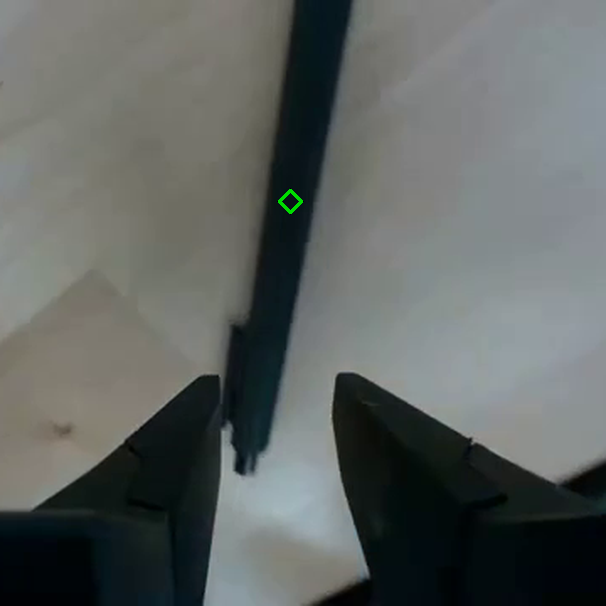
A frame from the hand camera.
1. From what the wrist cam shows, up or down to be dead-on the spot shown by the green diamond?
Up
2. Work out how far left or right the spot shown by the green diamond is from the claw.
Right 0.4 cm
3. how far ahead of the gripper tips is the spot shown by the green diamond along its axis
1.8 cm
